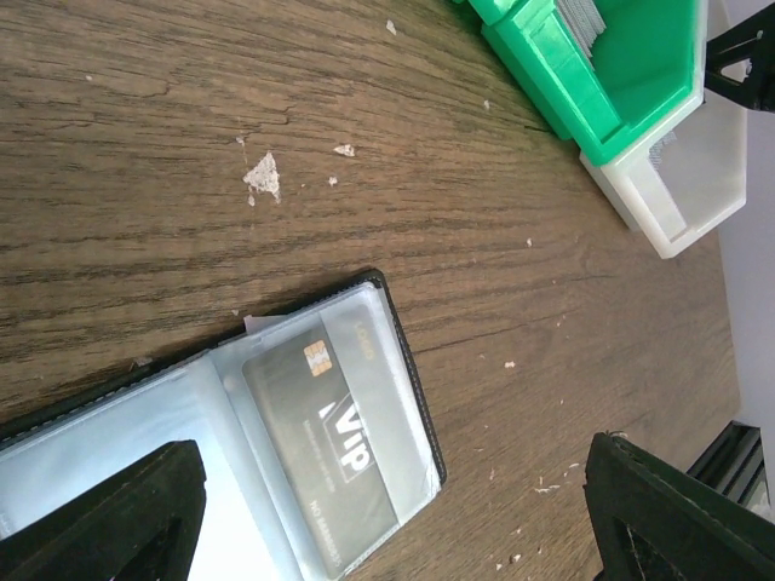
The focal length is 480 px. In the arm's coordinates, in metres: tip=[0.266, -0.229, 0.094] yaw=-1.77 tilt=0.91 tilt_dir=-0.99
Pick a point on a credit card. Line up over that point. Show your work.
Credit card: at (297, 381)
Going straight down, the gripper lands at: (235, 431)
Offset right in the image ≈ 0.019 m
Offset up in the image ≈ 0.015 m
Image right, in the arm's axes = (cos(yaw), sin(yaw)) = (cos(-1.77), sin(-1.77)) = (-0.198, -0.980)
Image up, in the arm's axes = (-sin(yaw), cos(yaw)) = (0.980, -0.198)
Move = offset right × image right + offset up × image up = 0.019 × (-0.198, -0.980) + 0.015 × (0.980, -0.198) = (0.011, -0.022) m
Goal = tip + move = (0.266, -0.229) + (0.011, -0.022) = (0.277, -0.251) m
Distance to move = √(0.011² + (-0.022)²) = 0.025 m
Lined up to begin with (within 0.02 m)? 0.025 ≥ 0.02, so no
